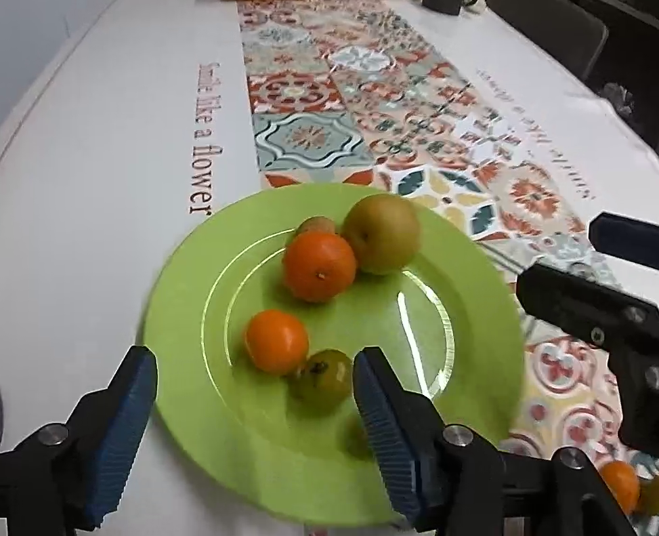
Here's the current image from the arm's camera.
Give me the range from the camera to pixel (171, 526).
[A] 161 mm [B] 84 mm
A
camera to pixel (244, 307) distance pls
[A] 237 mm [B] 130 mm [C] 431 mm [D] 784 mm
A
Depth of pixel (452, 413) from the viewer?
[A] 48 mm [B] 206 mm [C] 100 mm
B
